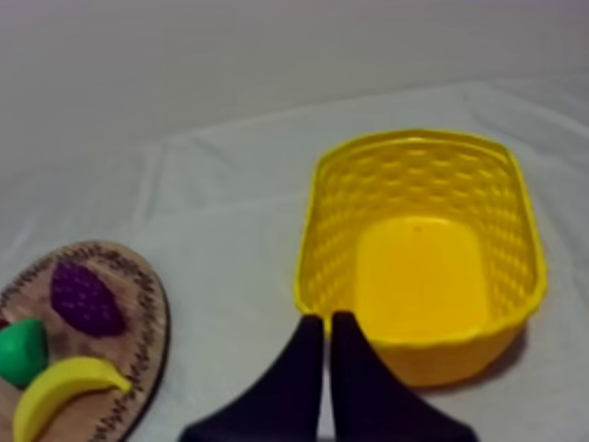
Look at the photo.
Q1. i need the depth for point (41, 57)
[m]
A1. 0.587 m or so.

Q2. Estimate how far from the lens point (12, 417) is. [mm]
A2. It's 391 mm away.

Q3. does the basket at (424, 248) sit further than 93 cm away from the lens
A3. No.

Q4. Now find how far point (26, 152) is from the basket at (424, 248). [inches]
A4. It comes to 26.3 in.

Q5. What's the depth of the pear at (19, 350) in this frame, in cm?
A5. Roughly 39.9 cm from the viewpoint.

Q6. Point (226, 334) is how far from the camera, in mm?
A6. The depth is 424 mm.

